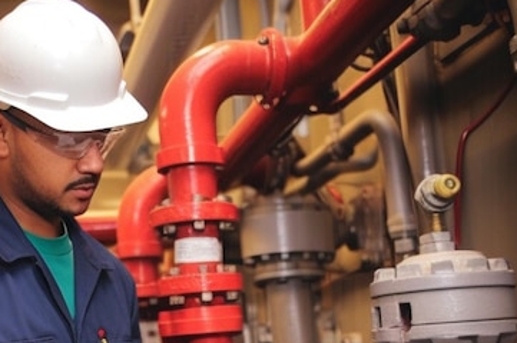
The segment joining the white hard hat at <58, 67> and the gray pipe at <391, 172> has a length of 0.81 m.
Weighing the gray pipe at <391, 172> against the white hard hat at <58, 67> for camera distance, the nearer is the white hard hat.
